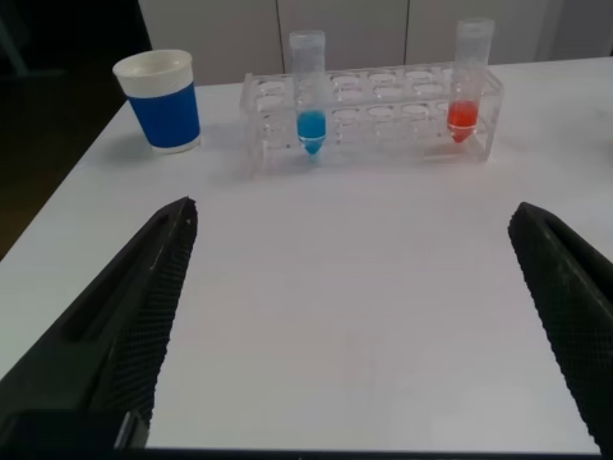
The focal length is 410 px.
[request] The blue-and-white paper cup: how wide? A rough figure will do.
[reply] Roughly 62 mm.
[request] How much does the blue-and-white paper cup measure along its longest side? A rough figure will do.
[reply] Roughly 106 mm.
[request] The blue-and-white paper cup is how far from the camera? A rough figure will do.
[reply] Roughly 397 mm.
